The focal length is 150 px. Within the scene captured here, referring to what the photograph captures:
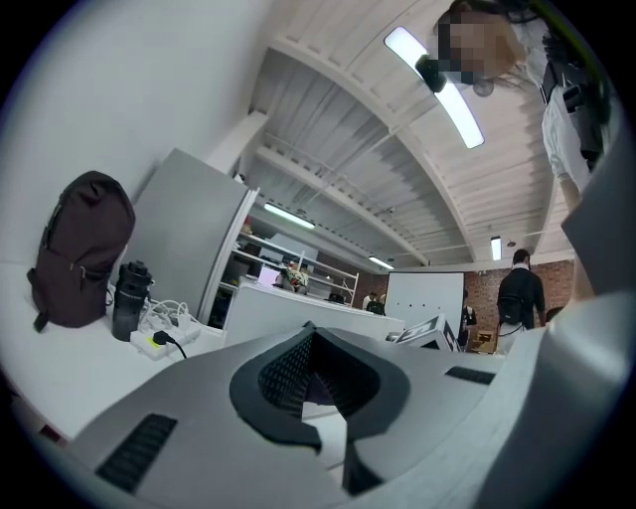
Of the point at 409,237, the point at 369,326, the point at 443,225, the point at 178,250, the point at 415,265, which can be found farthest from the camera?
the point at 415,265

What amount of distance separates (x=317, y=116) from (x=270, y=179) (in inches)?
65.21

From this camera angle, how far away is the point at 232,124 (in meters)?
1.130

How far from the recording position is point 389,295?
7.559ft

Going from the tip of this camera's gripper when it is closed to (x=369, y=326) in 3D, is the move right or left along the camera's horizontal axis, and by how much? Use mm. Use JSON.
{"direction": "right", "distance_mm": 113}

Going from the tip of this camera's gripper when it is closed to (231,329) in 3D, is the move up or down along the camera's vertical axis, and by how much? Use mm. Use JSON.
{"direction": "down", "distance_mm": 62}

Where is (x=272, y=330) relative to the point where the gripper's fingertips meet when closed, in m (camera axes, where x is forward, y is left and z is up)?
(0.108, 0.078, -0.072)

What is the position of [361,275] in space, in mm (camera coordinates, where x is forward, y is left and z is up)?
(5028, -1549, -813)

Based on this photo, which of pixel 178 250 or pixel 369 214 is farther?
pixel 369 214

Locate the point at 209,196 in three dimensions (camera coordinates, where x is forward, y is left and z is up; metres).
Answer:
(0.645, 0.549, 0.288)

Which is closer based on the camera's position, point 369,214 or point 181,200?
point 181,200

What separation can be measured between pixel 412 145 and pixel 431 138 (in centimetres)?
34.6

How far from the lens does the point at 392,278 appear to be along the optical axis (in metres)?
2.369

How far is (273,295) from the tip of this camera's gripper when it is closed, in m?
0.137

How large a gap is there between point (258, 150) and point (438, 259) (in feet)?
18.206

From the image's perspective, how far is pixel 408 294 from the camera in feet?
6.751

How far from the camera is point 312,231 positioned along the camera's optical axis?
14.035 ft

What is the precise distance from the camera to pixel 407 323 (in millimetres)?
1921

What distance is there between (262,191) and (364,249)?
3.412 meters

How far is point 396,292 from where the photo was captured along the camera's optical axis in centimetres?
223.0

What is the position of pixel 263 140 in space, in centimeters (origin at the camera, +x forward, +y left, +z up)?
(190.6, 80.3, 171.1)

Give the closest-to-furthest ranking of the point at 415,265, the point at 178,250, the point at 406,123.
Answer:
1. the point at 178,250
2. the point at 406,123
3. the point at 415,265

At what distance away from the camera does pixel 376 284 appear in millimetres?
4543

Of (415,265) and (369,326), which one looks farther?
(415,265)

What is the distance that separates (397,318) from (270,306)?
2.463 meters

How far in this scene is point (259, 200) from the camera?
3466 millimetres

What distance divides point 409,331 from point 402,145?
216.8cm
